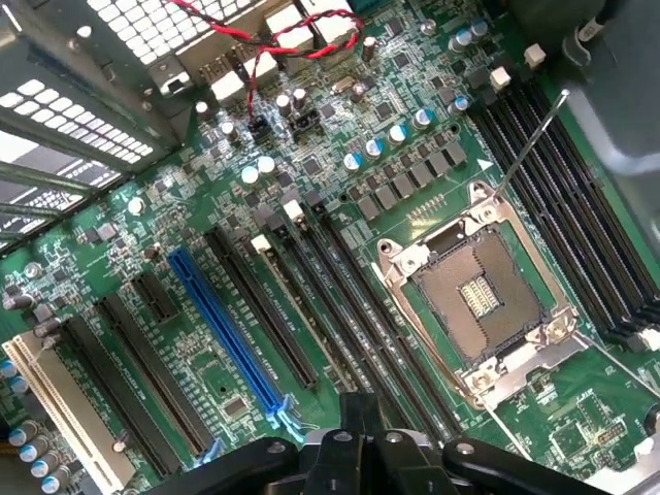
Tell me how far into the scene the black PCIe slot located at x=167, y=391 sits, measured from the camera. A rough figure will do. around 201 millimeters
